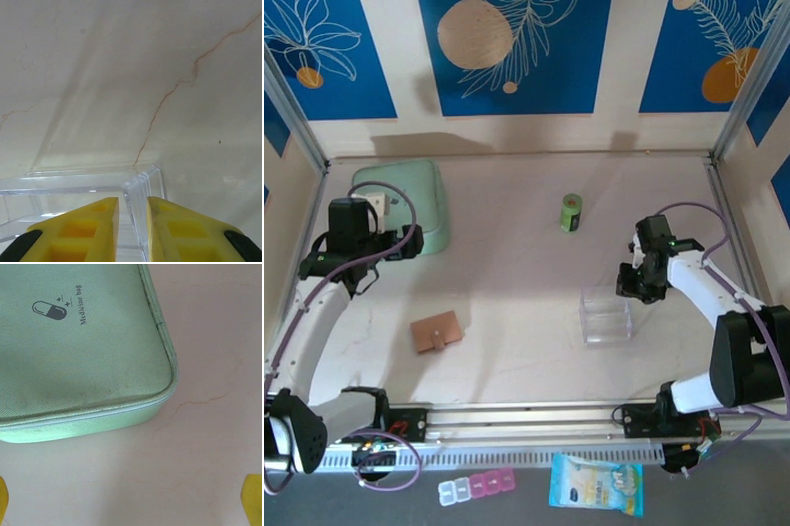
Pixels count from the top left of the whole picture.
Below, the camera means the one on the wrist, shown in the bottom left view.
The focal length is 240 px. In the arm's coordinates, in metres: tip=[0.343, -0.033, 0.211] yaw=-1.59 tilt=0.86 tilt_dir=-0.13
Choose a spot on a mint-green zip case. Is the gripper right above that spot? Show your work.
Mint-green zip case: pixel (49, 341)
Spot straight below the gripper: (103, 495)
Error right in the image: about -0.062 m
Error up in the image: about 0.143 m
Image right, in the arm's axes = (cos(yaw), sin(yaw)) = (cos(-1.59), sin(-1.59)) = (-0.019, -1.000)
Image up, in the arm's axes = (-sin(yaw), cos(yaw)) = (1.000, -0.019)
Move = error right * image right + error up * image up = -0.062 * (-0.019, -1.000) + 0.143 * (1.000, -0.019) = (0.144, 0.059) m
Target = tip + move = (0.343, -0.033) + (0.144, 0.059) = (0.487, 0.026) m
Distance to move = sqrt(0.144^2 + 0.059^2) = 0.156 m
Lined up (within 0.02 m)? 0.156 >= 0.02, so no
